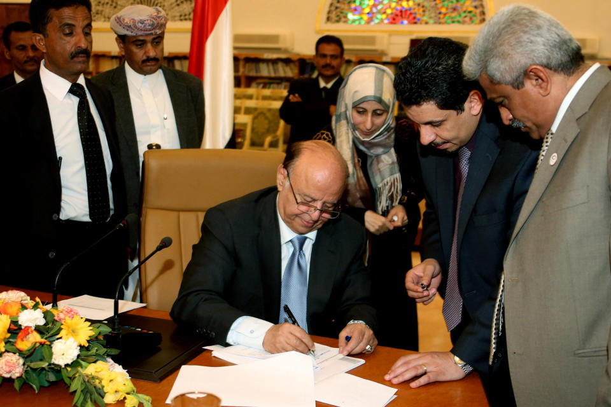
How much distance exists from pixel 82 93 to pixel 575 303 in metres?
2.15

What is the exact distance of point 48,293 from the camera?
1.96 metres

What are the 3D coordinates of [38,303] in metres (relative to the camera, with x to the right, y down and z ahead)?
(-0.62, 0.23, 1.30)

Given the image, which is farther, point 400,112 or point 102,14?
point 102,14

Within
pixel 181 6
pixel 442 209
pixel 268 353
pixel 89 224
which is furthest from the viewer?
pixel 181 6

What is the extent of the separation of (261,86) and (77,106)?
5732 mm

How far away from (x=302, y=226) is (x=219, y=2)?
2347mm

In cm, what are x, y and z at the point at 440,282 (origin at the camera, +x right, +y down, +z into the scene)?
(47, 27, 196)

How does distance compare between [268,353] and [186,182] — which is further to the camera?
[186,182]

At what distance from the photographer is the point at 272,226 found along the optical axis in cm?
189

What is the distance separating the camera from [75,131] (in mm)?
2467

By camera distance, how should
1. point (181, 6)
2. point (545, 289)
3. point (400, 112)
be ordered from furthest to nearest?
point (181, 6) > point (400, 112) > point (545, 289)

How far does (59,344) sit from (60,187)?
4.27 feet

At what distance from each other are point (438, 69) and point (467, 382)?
892mm

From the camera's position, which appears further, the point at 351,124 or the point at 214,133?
the point at 214,133

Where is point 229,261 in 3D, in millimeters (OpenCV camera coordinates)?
(-252, 193, 1869)

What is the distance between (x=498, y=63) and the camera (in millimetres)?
1354

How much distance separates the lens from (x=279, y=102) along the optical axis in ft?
24.2

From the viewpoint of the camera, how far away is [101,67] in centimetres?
832

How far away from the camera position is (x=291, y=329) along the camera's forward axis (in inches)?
60.7

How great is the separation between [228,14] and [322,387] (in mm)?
2925

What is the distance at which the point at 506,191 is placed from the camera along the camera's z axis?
1648 millimetres

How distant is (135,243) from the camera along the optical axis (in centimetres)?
254
